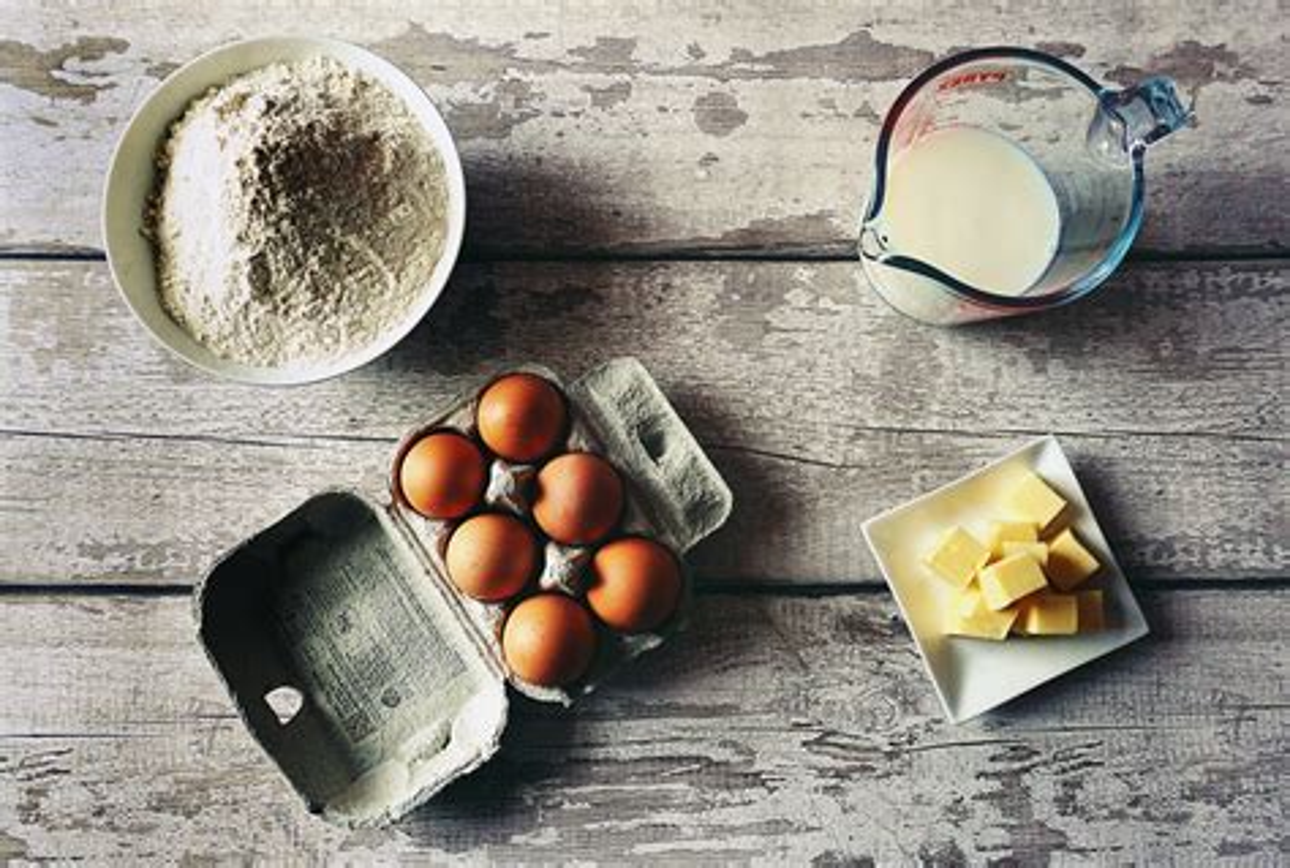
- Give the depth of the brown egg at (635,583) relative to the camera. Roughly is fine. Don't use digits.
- nine hundred eleven millimetres
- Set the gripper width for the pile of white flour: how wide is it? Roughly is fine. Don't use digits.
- one hundred fifty millimetres
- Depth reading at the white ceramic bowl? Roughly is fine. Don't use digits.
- nine hundred forty-two millimetres
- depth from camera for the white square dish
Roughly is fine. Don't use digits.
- nine hundred sixty-nine millimetres
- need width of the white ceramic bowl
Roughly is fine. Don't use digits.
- one hundred seventy-four millimetres
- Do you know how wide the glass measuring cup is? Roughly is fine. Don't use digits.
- one hundred seventy-five millimetres
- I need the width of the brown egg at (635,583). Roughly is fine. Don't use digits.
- forty-five millimetres
